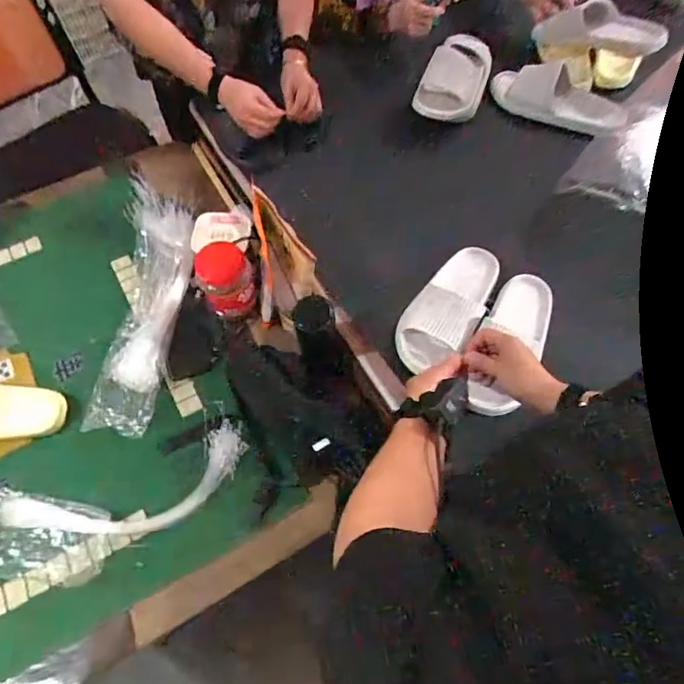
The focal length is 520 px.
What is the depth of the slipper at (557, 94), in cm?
112.0
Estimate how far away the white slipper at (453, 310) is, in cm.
83.5
